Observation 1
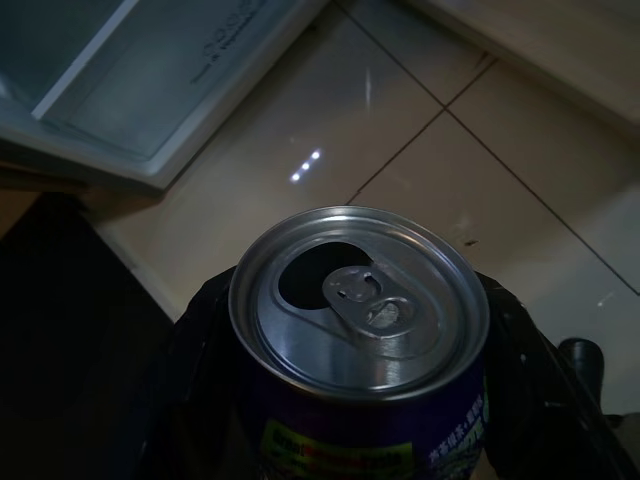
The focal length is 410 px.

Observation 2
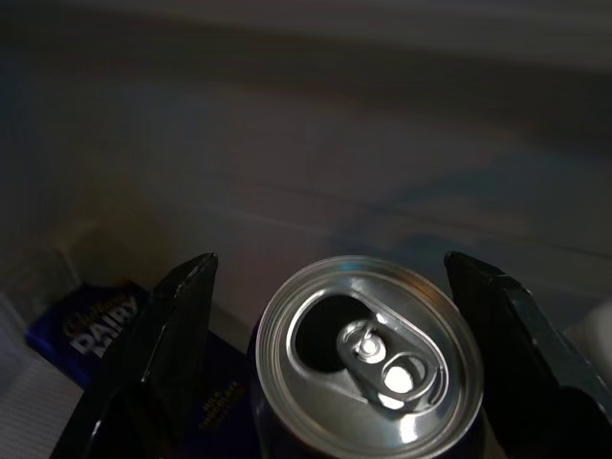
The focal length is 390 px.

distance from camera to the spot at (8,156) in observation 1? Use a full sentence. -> The depth at the spot at (8,156) in observation 1 is 39.9 cm.
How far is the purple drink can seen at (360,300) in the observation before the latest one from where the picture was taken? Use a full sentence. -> The distance between the lens and the purple drink can seen at (360,300) in the observation before the latest one is 7.5 cm.
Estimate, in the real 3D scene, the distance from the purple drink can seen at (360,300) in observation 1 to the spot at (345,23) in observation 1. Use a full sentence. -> Measured in 3D, the distance from the purple drink can seen at (360,300) in observation 1 to the spot at (345,23) in observation 1 is 70.2 cm.
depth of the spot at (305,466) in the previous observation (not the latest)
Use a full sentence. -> From the lens, the spot at (305,466) in the previous observation (not the latest) is about 6.8 cm away.
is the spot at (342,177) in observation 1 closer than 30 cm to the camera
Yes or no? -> no
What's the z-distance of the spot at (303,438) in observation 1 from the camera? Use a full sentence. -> The estimated depth of the spot at (303,438) in observation 1 from the camera is 6.6 cm.
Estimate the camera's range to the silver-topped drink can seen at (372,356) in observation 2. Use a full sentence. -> The camera sees the silver-topped drink can seen at (372,356) in observation 2 at a depth of 7.7 cm.
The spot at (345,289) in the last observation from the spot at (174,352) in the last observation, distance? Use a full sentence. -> Between the spot at (345,289) in the last observation and the spot at (174,352) in the last observation, the distance is 3.8 cm.
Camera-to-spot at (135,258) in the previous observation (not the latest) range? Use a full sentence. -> The estimated depth of the spot at (135,258) in the previous observation (not the latest) from the camera is 70.7 cm.
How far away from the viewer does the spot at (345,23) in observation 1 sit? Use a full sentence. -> The spot at (345,23) in observation 1 sits 67.1 cm from the camera.
